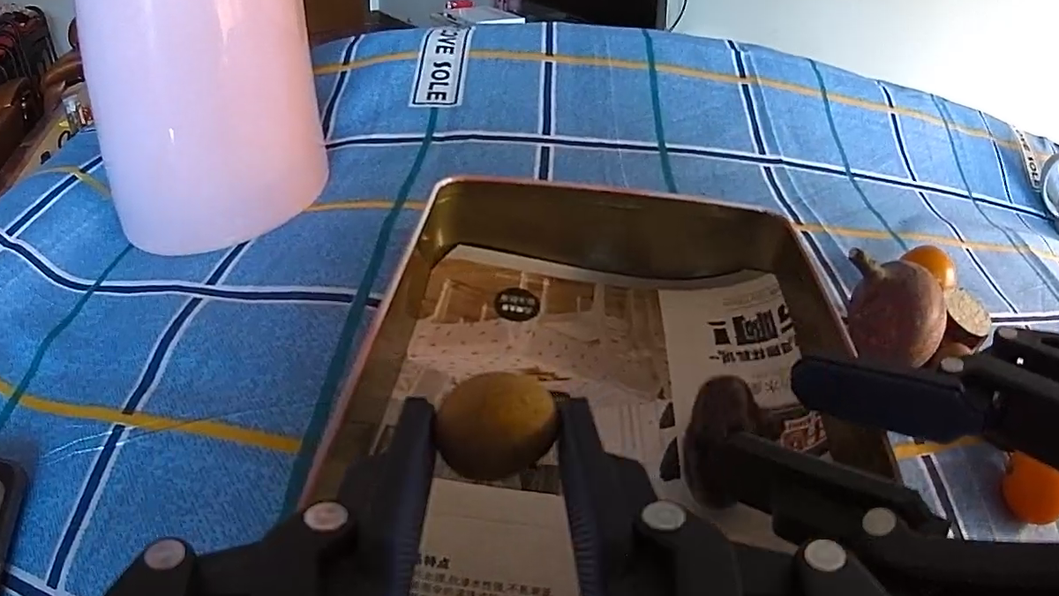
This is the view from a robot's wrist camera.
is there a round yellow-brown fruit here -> Yes
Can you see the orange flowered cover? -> No
